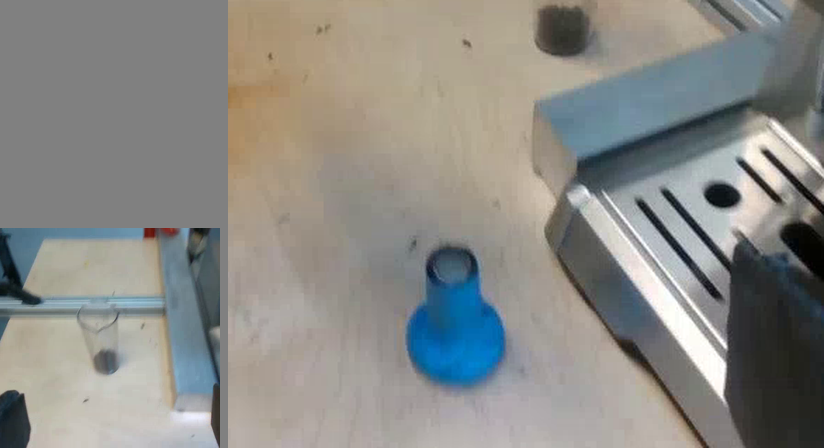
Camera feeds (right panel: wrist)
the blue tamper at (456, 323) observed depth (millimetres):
406
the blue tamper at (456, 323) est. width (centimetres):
4.4
